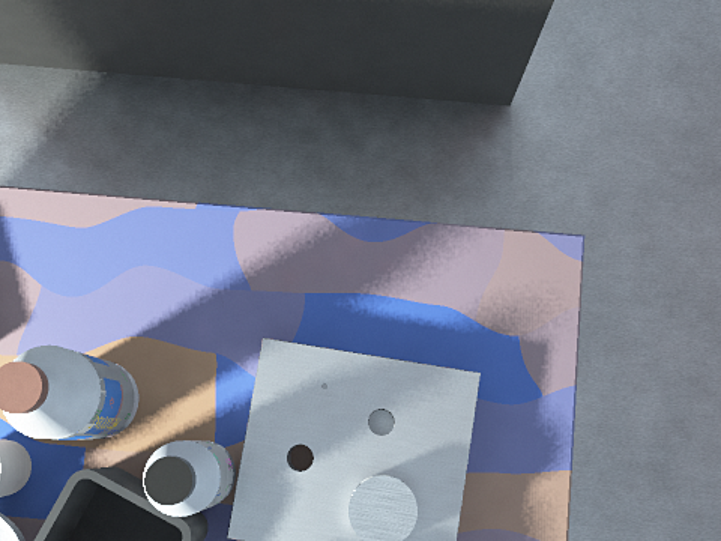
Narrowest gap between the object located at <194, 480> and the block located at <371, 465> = 0.5 centimetres
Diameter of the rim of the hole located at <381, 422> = 1.9 centimetres
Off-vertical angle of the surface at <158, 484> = 90 degrees
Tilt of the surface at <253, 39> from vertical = 0 degrees
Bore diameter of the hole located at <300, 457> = 1.9 centimetres
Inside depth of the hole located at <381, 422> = 2.7 centimetres
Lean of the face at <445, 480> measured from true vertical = 90 degrees
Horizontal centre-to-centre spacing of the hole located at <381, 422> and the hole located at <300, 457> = 6.3 centimetres
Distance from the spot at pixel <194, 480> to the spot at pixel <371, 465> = 14.5 centimetres
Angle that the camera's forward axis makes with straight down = 9 degrees
